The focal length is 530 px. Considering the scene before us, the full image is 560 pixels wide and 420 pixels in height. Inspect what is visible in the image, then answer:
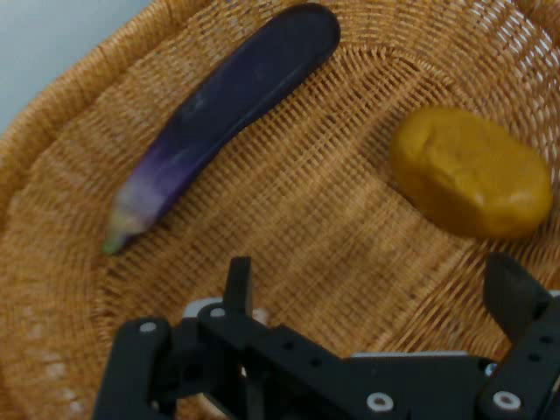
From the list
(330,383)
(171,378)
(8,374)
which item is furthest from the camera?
(8,374)

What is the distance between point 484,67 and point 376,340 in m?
0.191

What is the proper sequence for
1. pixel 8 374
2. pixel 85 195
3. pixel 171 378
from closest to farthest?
1. pixel 171 378
2. pixel 8 374
3. pixel 85 195

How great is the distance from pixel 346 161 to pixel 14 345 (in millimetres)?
213

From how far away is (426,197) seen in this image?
0.304 metres

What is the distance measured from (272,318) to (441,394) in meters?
0.201

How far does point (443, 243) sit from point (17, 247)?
23.9 centimetres

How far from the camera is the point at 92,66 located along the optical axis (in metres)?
0.281

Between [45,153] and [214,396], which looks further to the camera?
[45,153]

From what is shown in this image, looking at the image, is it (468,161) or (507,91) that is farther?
(507,91)

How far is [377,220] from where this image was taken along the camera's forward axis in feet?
1.054

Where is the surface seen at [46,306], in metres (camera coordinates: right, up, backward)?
(-0.126, -0.053, -0.289)

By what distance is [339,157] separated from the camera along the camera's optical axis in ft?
1.100

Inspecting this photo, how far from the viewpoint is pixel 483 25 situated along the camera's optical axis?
34.1 cm

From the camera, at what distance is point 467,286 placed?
0.304 meters

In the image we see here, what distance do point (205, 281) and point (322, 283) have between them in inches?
2.68

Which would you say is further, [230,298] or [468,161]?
[468,161]

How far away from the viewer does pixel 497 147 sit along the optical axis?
0.284 meters

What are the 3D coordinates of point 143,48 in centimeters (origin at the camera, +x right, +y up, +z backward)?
(-7.7, 9.1, -30.0)

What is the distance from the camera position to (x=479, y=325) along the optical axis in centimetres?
29.4

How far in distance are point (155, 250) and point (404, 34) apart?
0.717 ft

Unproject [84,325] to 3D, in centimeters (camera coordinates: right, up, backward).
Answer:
(-10.7, -6.4, -29.2)

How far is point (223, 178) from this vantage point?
0.328 m
